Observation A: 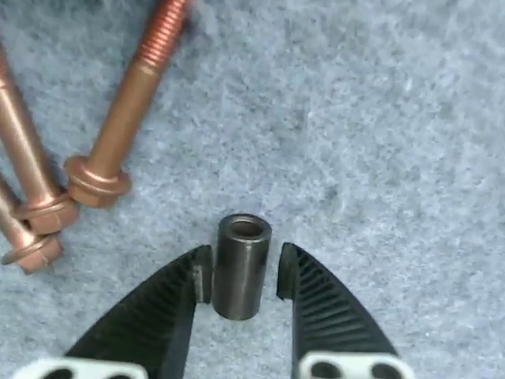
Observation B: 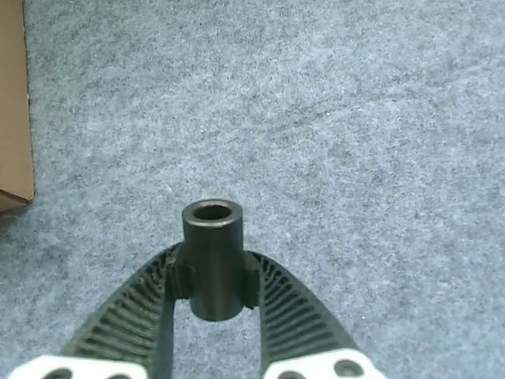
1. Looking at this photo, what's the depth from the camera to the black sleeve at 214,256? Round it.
roughly 4 in
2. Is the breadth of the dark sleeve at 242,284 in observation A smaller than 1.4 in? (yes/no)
yes
